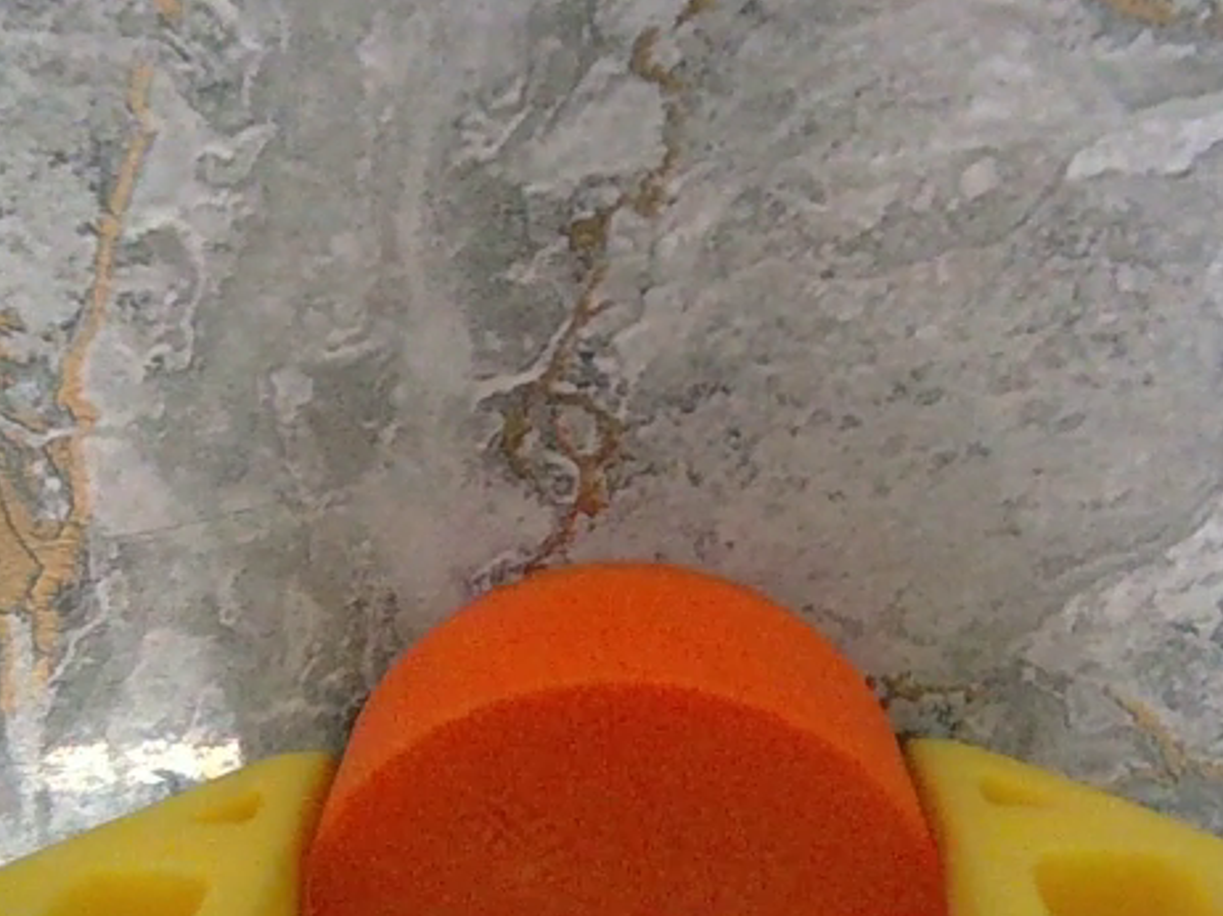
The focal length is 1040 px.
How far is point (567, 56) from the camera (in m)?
0.077
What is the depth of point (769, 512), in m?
0.088
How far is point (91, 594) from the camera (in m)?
0.091
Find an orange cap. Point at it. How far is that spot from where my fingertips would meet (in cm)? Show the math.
Where the fingertips would meet: at (613, 808), depth: about 9.3 cm
Orange cap: at (626, 824), depth: about 7.4 cm
Ahead = object depth - fingertip depth = 7.4 - 9.3 = -1.9 cm
Right of the fingertips: about 0.1 cm
Down from the fingertips: about -0.6 cm
Distance = sqrt(ahead^2 + right^2 + down^2) = sqrt((-1.9)^2 + 0.1^2 + (-0.6)^2) = 2.0 cm
